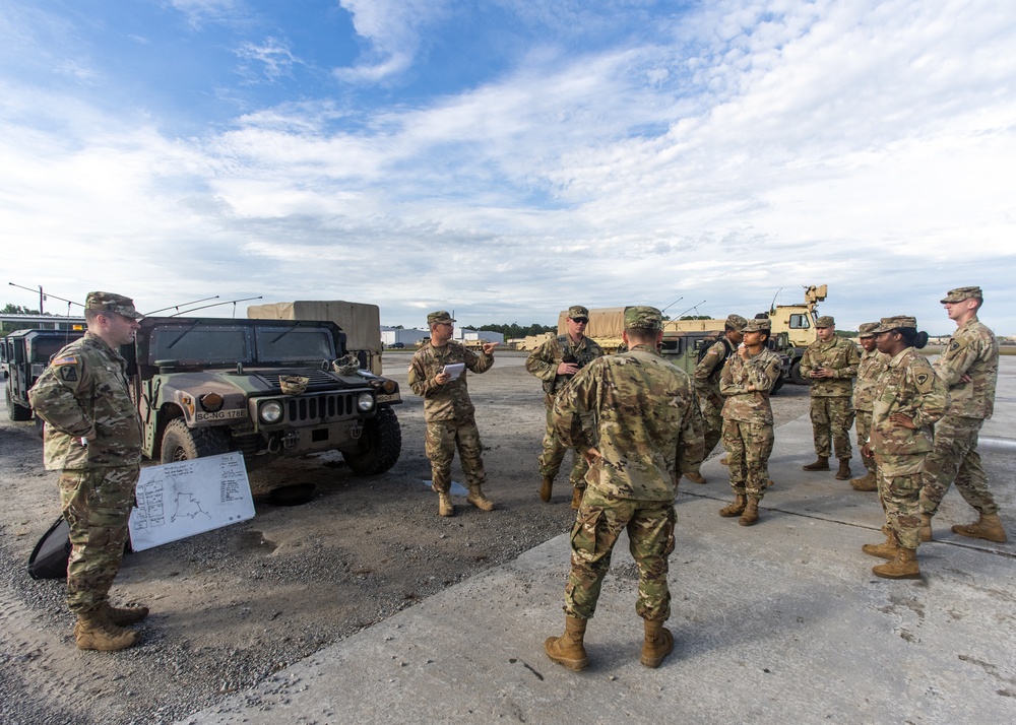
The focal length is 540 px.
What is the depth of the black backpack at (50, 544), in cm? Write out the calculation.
Edge pixels: (61, 515), (50, 579)
Real size ≈ 37.7 cm
Size in the image = √((61 − 50)² + (579 − 515)²) = 65 px
Depth = focal length × real size / size in the image = 540 × 37.7 / 65 = 313.2 cm
